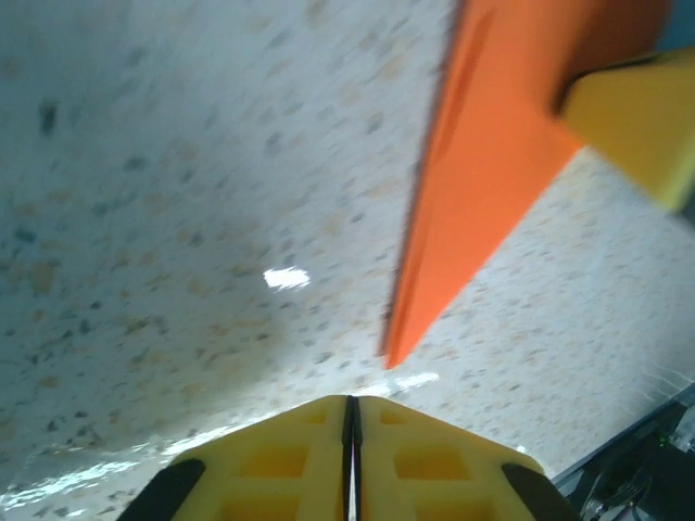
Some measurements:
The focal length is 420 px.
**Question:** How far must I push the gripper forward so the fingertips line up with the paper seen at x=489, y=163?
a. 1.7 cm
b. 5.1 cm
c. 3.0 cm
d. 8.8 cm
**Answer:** b.

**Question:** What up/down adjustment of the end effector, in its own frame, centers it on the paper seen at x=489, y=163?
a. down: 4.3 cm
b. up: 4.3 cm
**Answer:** b.

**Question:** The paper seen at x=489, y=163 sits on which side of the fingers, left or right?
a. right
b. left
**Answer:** a.

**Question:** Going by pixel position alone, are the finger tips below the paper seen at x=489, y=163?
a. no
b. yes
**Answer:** b.

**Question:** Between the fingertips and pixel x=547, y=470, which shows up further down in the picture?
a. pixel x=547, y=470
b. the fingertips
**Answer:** a.

